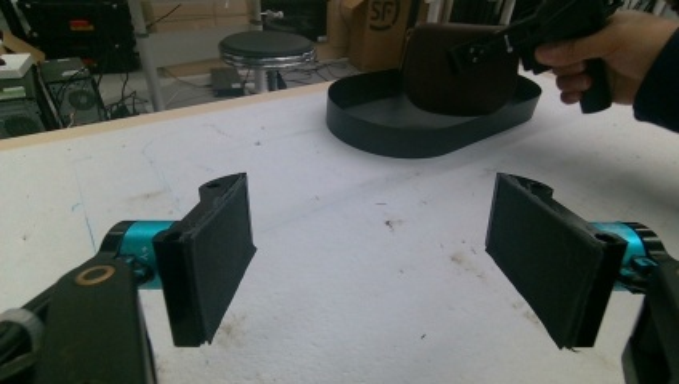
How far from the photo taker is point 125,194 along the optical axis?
262 millimetres

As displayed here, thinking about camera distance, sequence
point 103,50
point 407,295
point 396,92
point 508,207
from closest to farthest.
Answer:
point 508,207 < point 407,295 < point 396,92 < point 103,50

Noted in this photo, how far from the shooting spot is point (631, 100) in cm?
31.4

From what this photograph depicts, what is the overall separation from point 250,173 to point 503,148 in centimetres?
26.7

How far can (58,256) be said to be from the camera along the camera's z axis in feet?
0.678

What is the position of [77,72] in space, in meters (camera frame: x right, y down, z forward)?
(-1.049, -0.479, 1.380)

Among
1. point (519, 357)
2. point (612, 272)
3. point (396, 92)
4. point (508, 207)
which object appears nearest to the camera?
point (612, 272)

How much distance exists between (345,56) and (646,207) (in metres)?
2.795

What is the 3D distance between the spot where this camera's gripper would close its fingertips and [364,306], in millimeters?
96

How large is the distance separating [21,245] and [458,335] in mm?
263

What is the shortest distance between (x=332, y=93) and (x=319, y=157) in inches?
4.29

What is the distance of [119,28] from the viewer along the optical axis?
2.233m

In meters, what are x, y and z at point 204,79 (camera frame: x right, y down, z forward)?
(-0.902, -0.753, 2.305)

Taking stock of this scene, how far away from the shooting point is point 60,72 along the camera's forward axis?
137.8 cm

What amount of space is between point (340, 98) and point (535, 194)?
1.151ft

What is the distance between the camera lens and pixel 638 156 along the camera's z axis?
384 mm

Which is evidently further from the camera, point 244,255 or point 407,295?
point 407,295

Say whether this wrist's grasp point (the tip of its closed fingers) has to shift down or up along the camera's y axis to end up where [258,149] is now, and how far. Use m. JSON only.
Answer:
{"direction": "up", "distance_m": 0.048}

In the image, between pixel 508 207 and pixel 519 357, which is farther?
pixel 519 357

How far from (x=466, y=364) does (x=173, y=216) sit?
20.4 centimetres

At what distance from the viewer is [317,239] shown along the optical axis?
234 millimetres

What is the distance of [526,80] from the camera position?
46.2cm

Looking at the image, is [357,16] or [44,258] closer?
[44,258]

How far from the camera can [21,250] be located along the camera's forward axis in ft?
0.686

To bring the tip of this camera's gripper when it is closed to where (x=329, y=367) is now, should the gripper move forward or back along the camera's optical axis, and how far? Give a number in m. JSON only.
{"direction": "forward", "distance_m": 0.048}

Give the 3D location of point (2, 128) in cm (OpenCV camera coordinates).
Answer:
(-109.6, -20.6, 112.3)

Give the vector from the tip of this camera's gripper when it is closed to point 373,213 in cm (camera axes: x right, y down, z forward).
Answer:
(1.6, 0.9, 14.8)
